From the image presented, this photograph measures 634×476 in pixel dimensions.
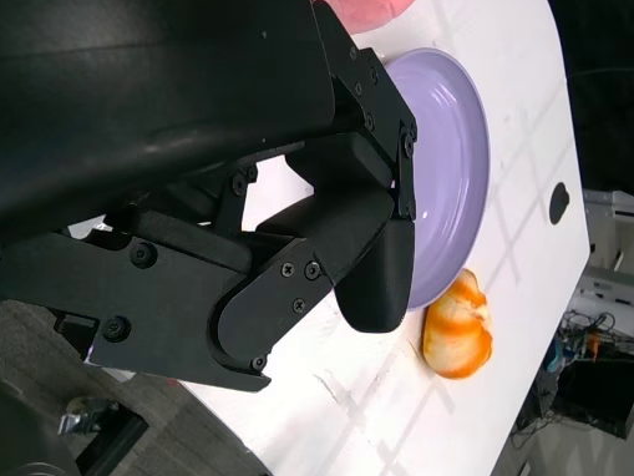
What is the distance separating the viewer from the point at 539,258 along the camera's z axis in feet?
2.195

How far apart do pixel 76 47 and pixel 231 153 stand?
25 millimetres

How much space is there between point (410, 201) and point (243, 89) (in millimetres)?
78

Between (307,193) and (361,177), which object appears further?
(307,193)

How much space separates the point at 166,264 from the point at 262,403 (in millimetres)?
275

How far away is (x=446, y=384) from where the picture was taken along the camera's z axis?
20.92 inches

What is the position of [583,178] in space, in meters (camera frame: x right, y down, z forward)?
(0.568, -0.127, 1.025)

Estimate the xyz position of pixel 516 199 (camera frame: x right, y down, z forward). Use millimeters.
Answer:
(238, -45, 579)

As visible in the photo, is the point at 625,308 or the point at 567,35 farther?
the point at 625,308

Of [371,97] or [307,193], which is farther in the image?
[307,193]

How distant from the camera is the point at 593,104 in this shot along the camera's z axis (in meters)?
0.895

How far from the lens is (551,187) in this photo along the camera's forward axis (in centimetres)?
64.9

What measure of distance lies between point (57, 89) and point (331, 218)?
0.226ft

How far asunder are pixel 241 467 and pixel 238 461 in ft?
0.073

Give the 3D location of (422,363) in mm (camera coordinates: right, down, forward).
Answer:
(107, 126, 488)

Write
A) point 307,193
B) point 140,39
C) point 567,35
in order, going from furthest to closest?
1. point 567,35
2. point 307,193
3. point 140,39

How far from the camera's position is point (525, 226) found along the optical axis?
61.1 cm

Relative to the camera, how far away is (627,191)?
980 millimetres

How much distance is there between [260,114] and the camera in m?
0.081

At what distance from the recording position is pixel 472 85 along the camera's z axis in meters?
0.421

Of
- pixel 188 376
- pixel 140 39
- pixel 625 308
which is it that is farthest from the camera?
pixel 625 308

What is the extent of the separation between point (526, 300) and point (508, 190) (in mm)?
184

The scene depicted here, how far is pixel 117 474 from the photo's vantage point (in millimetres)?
1075
